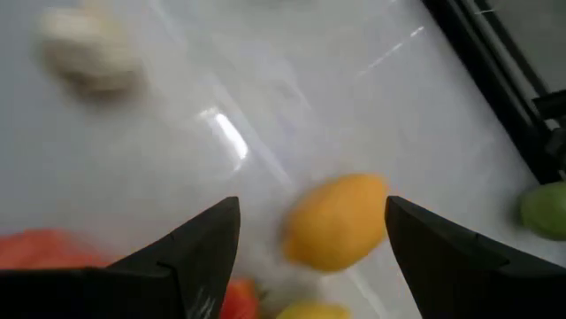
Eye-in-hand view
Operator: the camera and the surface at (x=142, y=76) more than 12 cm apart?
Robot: Yep
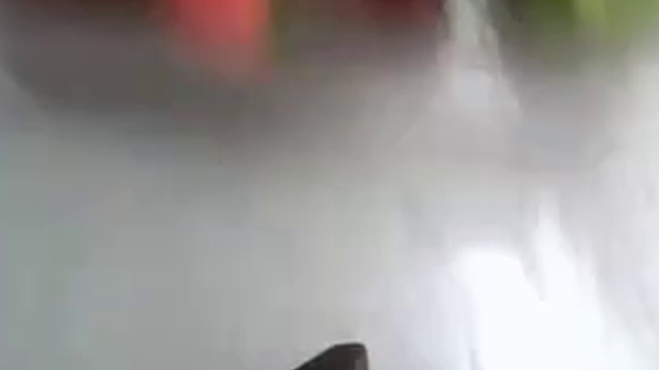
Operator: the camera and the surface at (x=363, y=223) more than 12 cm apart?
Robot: Yep
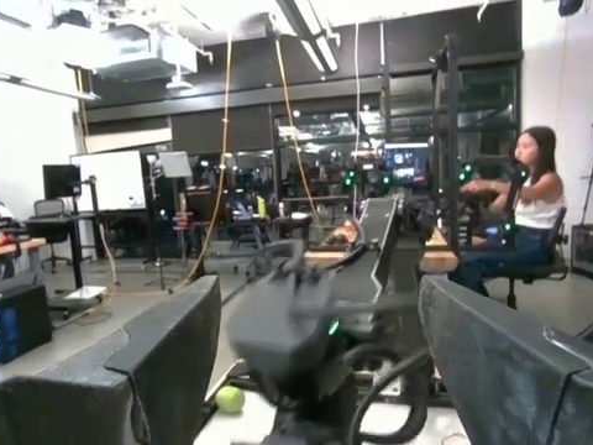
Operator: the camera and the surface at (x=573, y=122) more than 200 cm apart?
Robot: Yep
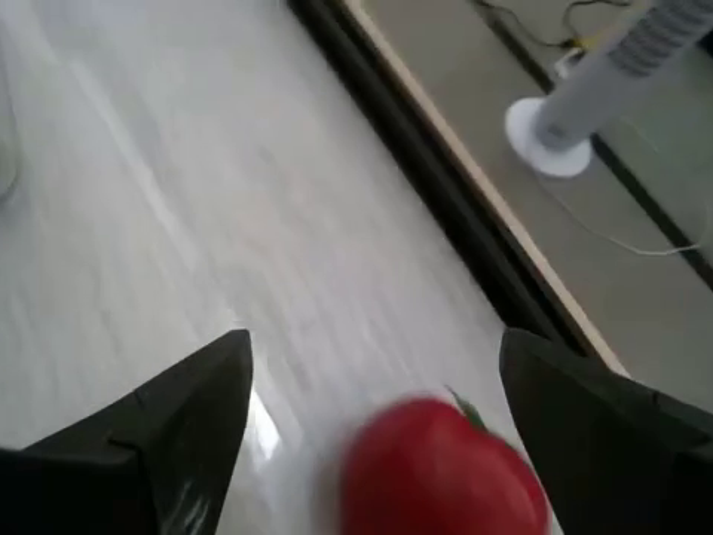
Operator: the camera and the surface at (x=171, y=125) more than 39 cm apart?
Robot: Nope
